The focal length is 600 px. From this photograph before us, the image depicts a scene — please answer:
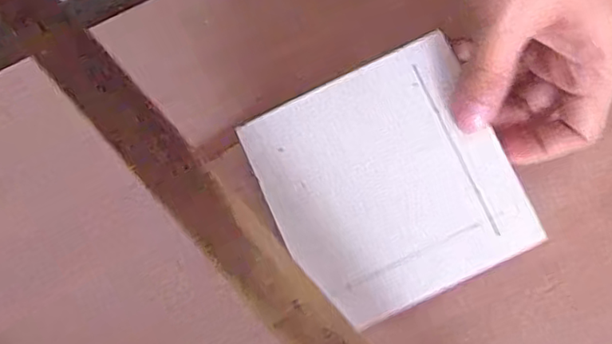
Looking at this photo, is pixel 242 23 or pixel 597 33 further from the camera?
pixel 242 23

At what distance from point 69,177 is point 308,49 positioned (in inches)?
5.82

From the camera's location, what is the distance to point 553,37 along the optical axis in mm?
245

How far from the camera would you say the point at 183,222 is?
254mm

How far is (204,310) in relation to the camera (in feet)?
1.04

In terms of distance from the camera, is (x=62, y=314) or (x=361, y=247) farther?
(x=62, y=314)

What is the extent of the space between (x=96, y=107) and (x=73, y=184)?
0.306 feet

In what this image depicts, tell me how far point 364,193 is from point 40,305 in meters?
0.17

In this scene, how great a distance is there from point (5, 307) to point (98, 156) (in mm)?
87

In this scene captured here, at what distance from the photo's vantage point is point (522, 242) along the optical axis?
27.0cm

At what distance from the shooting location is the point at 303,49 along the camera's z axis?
35.4 cm

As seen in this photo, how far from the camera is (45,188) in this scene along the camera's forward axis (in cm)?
34.6

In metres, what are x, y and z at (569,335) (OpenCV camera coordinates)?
(0.132, 0.082, 0.293)

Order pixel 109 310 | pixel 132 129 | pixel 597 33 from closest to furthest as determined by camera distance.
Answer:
1. pixel 597 33
2. pixel 132 129
3. pixel 109 310

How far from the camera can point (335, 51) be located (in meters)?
0.35

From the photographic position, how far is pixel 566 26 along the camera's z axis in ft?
0.78

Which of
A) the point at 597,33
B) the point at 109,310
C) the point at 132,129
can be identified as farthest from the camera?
the point at 109,310

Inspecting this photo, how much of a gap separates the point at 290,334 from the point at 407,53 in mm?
139

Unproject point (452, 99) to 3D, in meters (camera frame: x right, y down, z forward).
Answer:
(0.070, -0.035, 0.280)

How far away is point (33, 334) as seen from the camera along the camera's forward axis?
12.75 inches

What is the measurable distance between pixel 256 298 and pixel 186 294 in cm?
8.6

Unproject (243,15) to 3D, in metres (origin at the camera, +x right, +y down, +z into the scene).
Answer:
(-0.035, -0.090, 0.350)
